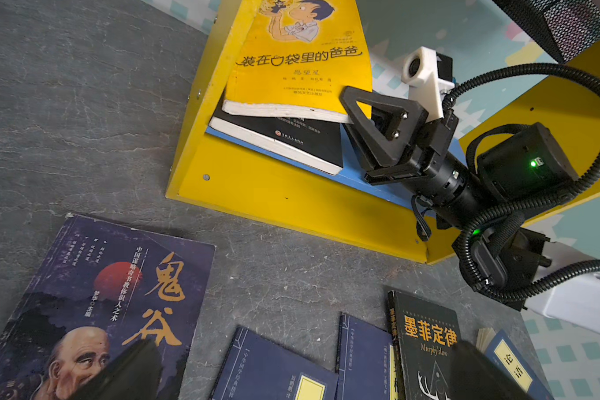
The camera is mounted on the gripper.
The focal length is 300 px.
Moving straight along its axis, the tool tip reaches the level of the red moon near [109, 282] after 6.2 inches.
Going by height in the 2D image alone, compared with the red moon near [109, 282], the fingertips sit lower.
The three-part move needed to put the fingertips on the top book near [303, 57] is 0.2 inches right, 2.6 inches up and 10.2 inches forward.
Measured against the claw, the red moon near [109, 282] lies left.
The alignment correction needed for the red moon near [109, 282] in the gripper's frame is 7.2 inches left and 4.5 inches down.
